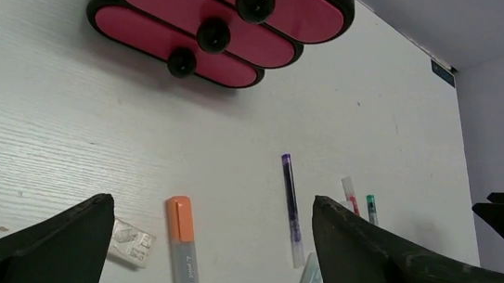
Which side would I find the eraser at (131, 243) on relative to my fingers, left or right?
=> left
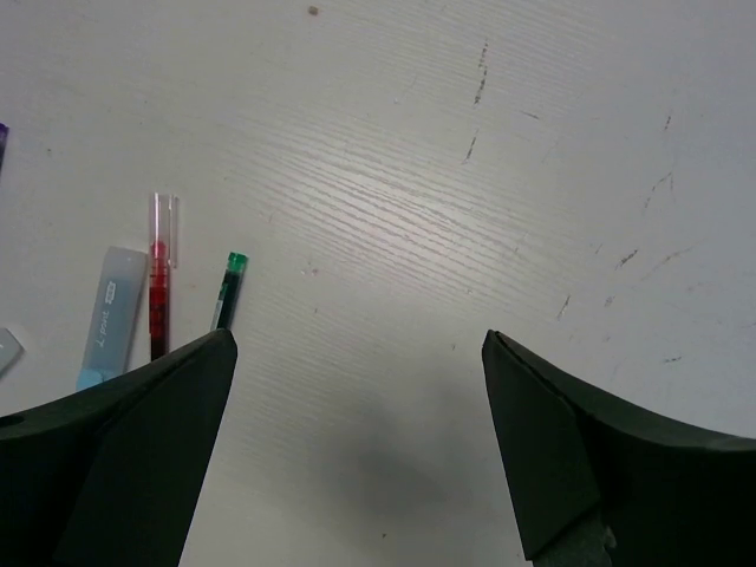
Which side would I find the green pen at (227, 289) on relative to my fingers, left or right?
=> left
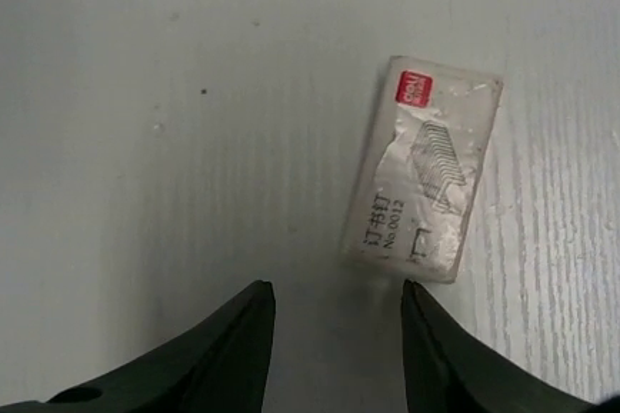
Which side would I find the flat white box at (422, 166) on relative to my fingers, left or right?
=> right
